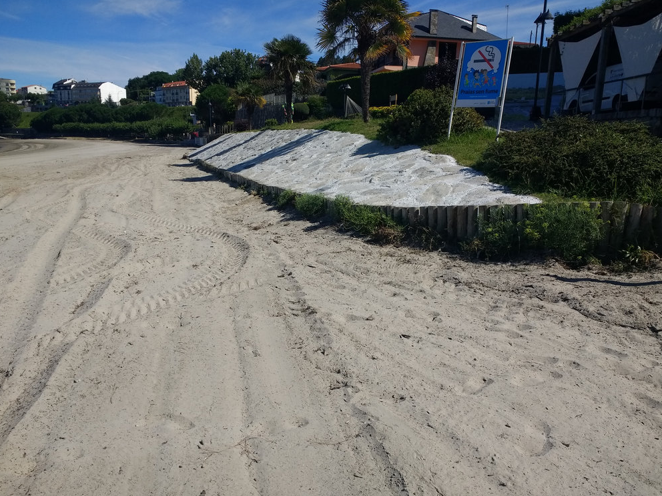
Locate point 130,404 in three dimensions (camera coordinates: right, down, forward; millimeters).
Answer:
(-1626, 1268, 3893)

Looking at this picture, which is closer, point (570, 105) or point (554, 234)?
point (554, 234)

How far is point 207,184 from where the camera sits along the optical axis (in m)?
15.9

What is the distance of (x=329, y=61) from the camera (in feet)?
56.1

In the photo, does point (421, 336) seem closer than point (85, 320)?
Yes

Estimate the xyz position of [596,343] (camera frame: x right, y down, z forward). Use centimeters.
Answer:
(233, 84, 422)

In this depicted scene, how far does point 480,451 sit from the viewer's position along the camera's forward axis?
3.09 meters

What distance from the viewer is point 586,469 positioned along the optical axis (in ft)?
9.54

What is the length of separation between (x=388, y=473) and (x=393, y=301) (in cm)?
260

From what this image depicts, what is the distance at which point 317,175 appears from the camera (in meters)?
11.6

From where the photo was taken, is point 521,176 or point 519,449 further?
point 521,176

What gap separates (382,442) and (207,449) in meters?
1.19

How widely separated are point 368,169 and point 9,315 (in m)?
7.24

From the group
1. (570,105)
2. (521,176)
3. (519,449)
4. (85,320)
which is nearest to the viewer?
(519,449)

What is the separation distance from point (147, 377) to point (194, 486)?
1.55 meters

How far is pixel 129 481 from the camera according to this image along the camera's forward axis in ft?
10.1

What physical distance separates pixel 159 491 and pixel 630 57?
15296 mm

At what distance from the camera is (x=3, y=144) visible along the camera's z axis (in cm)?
5118

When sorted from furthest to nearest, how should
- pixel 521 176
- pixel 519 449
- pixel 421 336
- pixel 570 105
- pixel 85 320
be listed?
pixel 570 105 > pixel 521 176 > pixel 85 320 > pixel 421 336 > pixel 519 449

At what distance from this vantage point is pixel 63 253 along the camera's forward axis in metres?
8.47

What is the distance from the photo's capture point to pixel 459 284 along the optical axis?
572 centimetres

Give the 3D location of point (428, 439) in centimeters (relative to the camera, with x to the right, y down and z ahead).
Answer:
(65, 128, 322)

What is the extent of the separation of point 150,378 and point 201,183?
13016 mm
